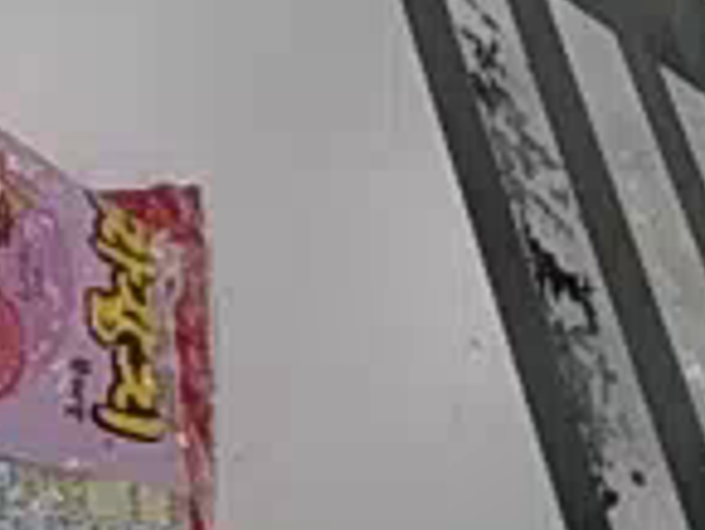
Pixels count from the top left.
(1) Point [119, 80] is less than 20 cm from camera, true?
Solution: No
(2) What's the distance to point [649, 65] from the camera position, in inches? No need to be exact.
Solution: Around 160 in.
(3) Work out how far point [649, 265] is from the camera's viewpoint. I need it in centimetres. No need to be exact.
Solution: 314 cm from the camera.
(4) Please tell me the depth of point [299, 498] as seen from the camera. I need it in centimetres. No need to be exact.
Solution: I'd say 38 cm.
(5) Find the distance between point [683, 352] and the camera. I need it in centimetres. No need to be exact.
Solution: Depth: 306 cm.
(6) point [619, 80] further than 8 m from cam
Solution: No
